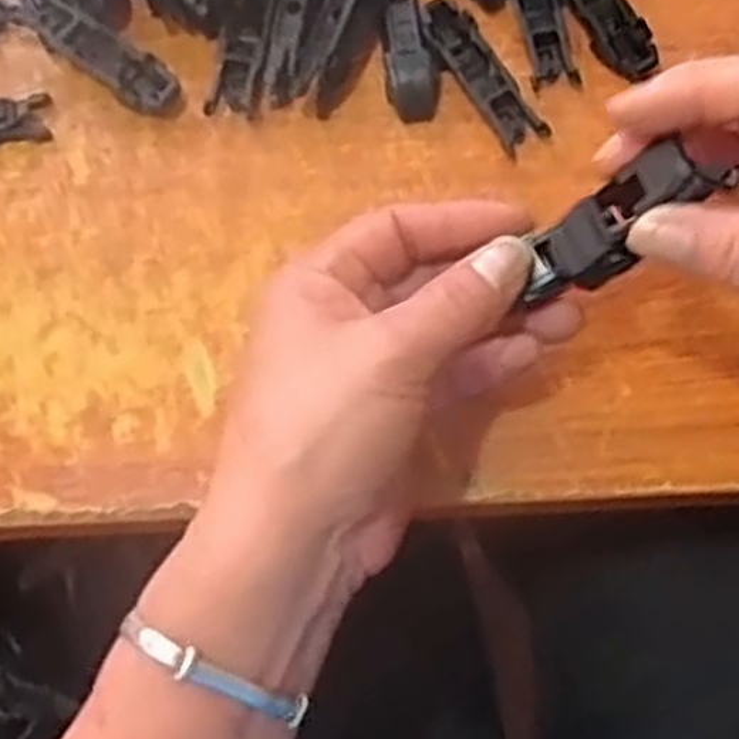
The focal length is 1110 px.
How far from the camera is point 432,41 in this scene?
1.447ft

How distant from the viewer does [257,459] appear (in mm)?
315

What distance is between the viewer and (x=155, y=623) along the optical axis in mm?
311

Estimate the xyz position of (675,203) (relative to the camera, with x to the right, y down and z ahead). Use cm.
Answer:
(8.9, -4.8, 31.0)

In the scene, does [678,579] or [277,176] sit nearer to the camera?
[277,176]

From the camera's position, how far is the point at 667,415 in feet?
1.320

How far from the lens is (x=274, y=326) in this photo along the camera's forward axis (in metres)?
0.346

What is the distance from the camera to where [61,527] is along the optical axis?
41.0cm

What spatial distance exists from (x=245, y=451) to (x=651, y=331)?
171 millimetres

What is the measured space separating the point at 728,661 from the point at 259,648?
0.943 feet

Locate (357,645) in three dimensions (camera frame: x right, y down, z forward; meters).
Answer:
(-0.004, 0.120, 0.504)

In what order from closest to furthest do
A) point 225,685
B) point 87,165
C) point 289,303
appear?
point 225,685, point 289,303, point 87,165

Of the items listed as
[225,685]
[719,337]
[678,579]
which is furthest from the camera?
[678,579]

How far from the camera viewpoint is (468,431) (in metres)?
0.410

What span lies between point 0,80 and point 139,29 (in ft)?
0.197

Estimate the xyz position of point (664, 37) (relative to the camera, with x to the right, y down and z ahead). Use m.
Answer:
(0.123, -0.139, 0.444)

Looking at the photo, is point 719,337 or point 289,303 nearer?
point 289,303

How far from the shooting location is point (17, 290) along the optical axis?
1.430 ft

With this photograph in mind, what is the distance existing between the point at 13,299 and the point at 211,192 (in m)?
0.083

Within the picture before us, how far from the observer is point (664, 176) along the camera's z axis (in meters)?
0.309

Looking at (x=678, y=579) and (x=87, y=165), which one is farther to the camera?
(x=678, y=579)

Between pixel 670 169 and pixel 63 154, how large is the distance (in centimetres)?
25.4

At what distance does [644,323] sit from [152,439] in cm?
18.5
